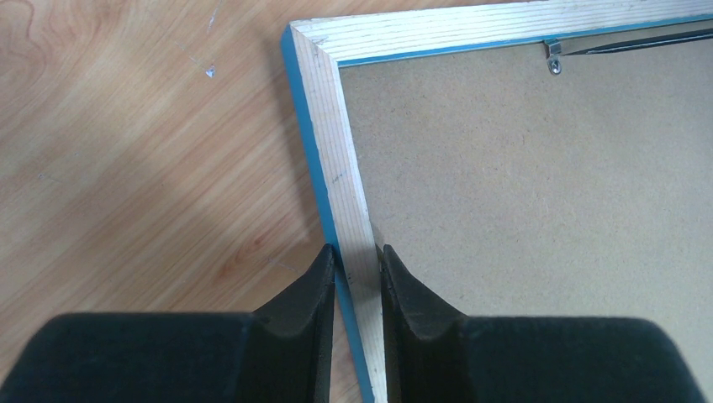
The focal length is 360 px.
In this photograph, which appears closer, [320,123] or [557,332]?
[557,332]

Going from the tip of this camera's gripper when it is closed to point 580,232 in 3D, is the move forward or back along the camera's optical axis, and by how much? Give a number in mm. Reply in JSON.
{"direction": "forward", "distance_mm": 41}

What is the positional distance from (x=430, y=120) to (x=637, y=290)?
0.166m

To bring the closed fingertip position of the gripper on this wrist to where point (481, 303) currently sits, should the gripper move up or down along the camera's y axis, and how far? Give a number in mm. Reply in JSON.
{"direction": "down", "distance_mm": 28}

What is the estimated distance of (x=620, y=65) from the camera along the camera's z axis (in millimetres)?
190

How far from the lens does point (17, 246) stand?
0.116 m

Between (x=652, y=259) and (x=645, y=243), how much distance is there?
12mm

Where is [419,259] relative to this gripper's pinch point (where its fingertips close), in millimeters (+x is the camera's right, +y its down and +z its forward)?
(26, 5, 10)

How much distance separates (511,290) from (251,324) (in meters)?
0.164

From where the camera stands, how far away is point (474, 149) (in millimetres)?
164

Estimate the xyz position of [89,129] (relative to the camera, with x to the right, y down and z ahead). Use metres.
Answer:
(-0.091, -0.025, 0.120)

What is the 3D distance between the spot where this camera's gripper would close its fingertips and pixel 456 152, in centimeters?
6.1

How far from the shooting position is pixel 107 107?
0.397ft

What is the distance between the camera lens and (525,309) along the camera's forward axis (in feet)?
0.597

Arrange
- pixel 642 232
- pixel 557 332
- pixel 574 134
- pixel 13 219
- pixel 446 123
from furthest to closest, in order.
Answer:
1. pixel 642 232
2. pixel 574 134
3. pixel 446 123
4. pixel 13 219
5. pixel 557 332

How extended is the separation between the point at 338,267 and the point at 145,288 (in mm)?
70

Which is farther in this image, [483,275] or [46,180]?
[483,275]

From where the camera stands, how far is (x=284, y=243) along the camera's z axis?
0.480ft

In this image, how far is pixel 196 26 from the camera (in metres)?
0.128

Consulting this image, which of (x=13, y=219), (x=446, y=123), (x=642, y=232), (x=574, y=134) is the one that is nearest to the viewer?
(x=13, y=219)

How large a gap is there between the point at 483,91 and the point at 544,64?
0.127 feet

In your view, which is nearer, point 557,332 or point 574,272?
point 557,332

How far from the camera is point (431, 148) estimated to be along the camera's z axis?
157 mm

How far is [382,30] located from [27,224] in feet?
0.458

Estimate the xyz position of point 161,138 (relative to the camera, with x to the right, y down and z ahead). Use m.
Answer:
(-0.071, -0.024, 0.128)

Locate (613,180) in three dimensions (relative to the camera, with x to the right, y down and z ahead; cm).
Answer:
(13.6, -1.4, 19.5)

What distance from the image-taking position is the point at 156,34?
12.4cm
